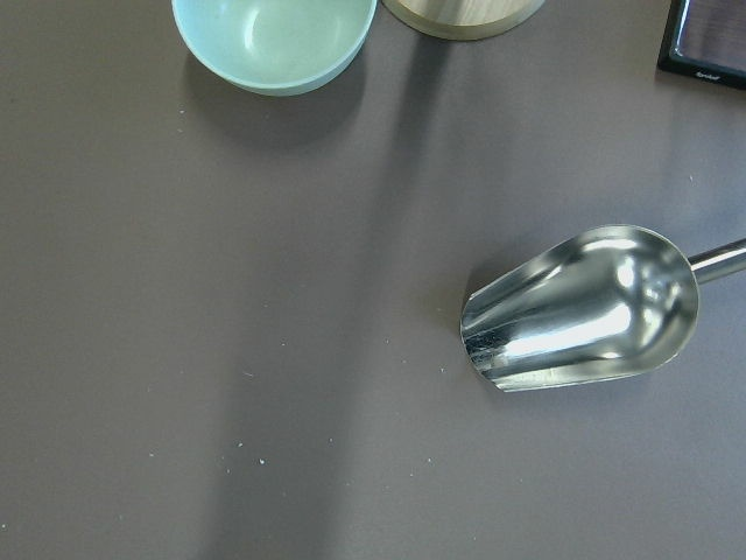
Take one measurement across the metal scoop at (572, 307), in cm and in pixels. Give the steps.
Actual span ≈ 14.8 cm
Opposite edges: (462, 323), (698, 290)
Apparent span = sqrt((698 - 462)^2 + (323 - 290)^2) = 238 px
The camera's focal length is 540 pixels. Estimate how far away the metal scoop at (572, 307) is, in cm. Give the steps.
Distance = focal length * actual span / apparent span = 540 * 14.8 / 238 = 33.6 cm
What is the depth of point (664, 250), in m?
0.338
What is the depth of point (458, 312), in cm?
38.3
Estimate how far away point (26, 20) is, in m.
0.411
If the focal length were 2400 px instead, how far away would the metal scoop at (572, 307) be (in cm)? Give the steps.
Distance = focal length * actual span / apparent span = 2400 * 14.8 / 238 = 149.2 cm
